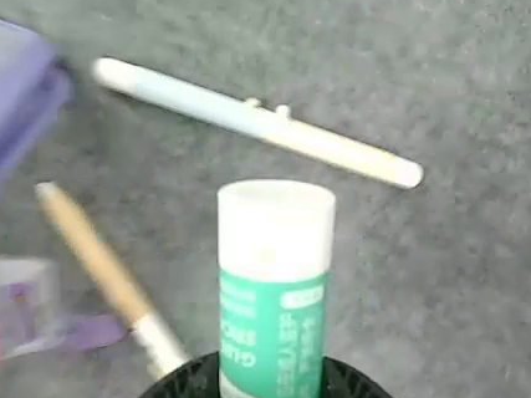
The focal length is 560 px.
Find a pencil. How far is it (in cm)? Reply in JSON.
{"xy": [97, 253], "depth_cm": 24.2}
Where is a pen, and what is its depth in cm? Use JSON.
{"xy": [259, 122], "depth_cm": 24.5}
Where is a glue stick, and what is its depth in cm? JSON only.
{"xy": [276, 269], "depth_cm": 10.2}
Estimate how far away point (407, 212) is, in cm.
26.1
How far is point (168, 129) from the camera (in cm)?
24.4
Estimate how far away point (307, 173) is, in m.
0.254
